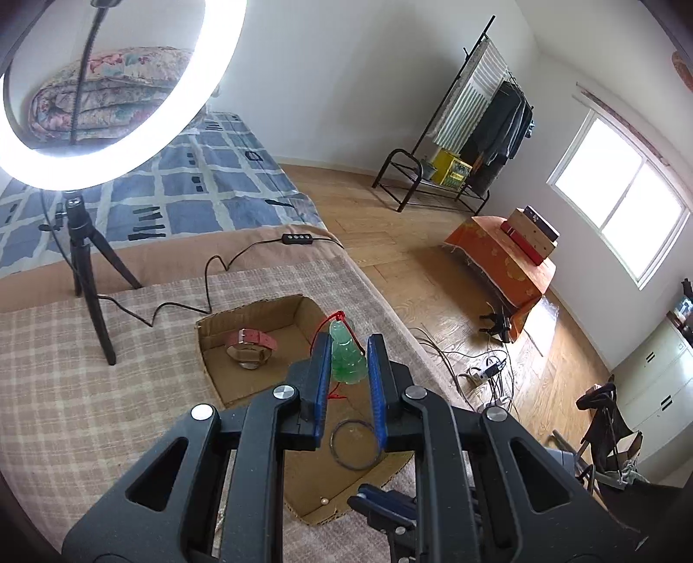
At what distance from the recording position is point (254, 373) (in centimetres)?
30.8

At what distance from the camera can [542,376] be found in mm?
1159

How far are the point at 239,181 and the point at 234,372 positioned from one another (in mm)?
552

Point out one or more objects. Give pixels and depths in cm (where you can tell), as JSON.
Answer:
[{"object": "green gourd pendant", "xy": [347, 362], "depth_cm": 11.0}, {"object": "watch", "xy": [250, 349]}]

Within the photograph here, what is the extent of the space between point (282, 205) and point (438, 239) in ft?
4.457

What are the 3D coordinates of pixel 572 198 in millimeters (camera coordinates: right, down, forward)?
(2561, -860, 2152)

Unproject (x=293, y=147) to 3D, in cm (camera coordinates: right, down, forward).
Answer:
(-35.0, -81.3, 156.7)

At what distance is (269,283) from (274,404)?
0.380 m

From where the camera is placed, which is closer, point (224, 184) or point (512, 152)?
point (224, 184)

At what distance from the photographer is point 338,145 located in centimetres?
173.9

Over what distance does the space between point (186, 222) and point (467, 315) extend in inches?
49.29

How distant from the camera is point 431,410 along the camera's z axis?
7.0 centimetres

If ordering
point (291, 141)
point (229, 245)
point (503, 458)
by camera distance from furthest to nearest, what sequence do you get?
1. point (291, 141)
2. point (229, 245)
3. point (503, 458)

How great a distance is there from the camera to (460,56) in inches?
59.35

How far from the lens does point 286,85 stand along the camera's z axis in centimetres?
120.3

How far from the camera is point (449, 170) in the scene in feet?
6.215

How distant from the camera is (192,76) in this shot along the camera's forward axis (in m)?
0.133

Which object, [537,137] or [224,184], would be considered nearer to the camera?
[224,184]
